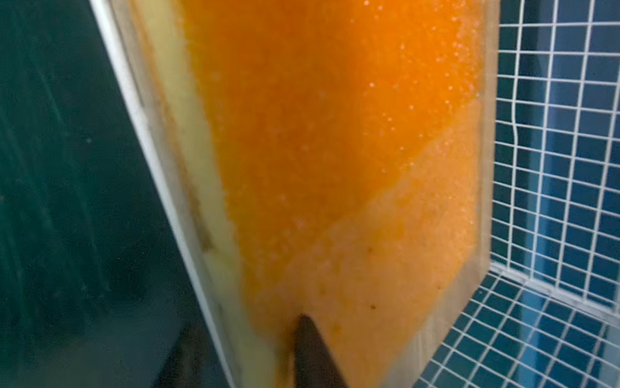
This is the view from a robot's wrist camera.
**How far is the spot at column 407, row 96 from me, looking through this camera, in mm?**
About 118 millimetres

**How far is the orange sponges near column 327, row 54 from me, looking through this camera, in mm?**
About 89 millimetres

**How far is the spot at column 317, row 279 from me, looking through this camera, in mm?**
About 108 millimetres

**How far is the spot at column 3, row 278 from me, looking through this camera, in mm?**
About 72 millimetres

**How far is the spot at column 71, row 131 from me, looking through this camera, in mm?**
About 73 millimetres

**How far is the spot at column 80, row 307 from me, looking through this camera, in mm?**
About 88 millimetres

